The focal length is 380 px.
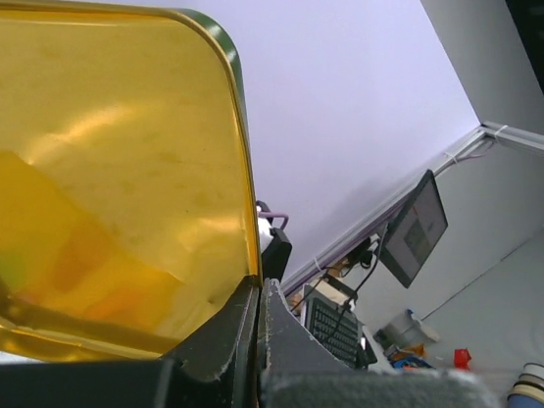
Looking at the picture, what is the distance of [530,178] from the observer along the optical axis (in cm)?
329.0

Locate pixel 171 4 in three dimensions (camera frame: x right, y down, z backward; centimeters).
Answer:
(-18.1, -35.8, -69.9)

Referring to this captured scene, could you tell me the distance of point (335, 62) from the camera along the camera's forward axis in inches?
31.41

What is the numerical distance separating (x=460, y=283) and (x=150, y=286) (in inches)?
153.84

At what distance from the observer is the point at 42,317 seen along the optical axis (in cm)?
21.4

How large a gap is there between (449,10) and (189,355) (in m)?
3.149

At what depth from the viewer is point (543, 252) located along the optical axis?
3.343 m

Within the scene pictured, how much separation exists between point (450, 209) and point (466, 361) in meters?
1.242

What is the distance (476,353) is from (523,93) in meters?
2.115

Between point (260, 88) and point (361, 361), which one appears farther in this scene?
point (260, 88)

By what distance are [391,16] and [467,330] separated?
316.3 cm

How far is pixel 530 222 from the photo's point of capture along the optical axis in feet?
11.373

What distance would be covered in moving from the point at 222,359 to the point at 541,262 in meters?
4.049

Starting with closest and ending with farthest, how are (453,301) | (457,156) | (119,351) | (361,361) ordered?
(119,351)
(361,361)
(457,156)
(453,301)

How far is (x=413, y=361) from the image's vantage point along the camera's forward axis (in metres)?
3.126

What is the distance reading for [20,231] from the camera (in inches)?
7.83

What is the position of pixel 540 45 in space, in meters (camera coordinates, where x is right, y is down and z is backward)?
(1.953, -1.151, -2.745)

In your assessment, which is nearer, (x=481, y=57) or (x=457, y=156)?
(x=457, y=156)

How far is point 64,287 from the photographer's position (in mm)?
210

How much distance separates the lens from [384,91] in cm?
84.5

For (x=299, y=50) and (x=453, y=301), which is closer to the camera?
(x=299, y=50)

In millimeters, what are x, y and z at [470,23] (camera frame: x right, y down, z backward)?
(1408, -1278, -2690)

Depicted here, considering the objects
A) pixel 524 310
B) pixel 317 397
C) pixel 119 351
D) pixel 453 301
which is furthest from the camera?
pixel 453 301
